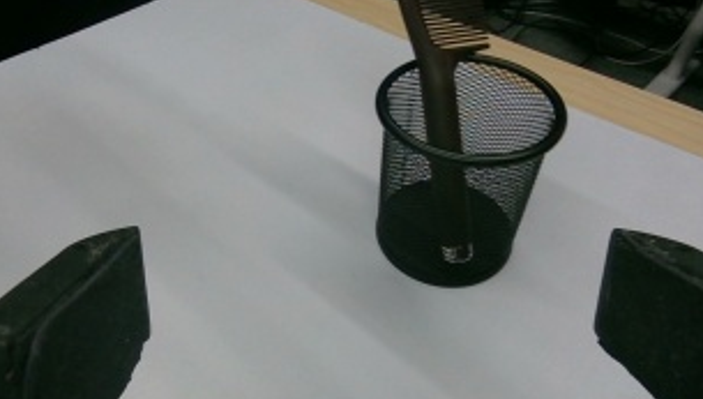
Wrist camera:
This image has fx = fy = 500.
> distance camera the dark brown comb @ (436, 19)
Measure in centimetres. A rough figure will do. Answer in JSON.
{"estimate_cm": 26}
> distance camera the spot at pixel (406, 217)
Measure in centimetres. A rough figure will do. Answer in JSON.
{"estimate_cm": 26}
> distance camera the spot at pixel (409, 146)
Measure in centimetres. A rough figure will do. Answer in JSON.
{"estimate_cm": 22}
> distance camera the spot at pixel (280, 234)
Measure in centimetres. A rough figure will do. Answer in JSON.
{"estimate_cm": 31}
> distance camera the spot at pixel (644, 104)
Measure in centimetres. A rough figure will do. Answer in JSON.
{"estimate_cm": 45}
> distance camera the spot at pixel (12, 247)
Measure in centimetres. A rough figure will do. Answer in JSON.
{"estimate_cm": 30}
